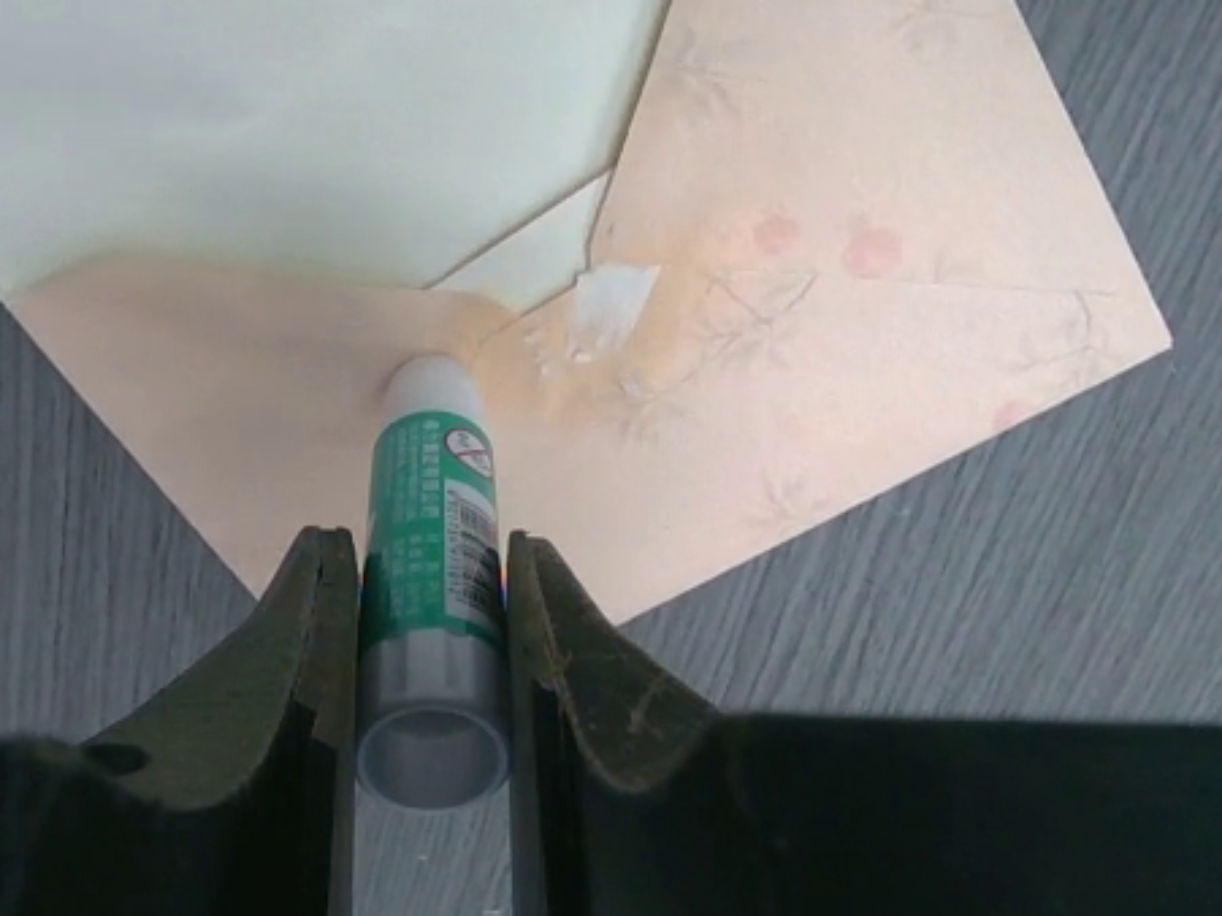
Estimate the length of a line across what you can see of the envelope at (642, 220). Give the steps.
Real size ≈ 16.3 cm
Edges: (148, 467), (1025, 29)
Size in the image = √((1025 − 148)² + (467 − 29)²) = 980 px
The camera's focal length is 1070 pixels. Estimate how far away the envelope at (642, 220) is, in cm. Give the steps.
Distance from the camera = focal length × real size / size in the image = 1070 × 16.3 / 980 = 17.8 cm
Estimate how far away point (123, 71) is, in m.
0.171
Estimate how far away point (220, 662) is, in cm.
9.5
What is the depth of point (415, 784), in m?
0.127
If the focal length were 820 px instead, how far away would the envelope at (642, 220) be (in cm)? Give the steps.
Distance from the camera = focal length × real size / size in the image = 820 × 16.3 / 980 = 13.6 cm
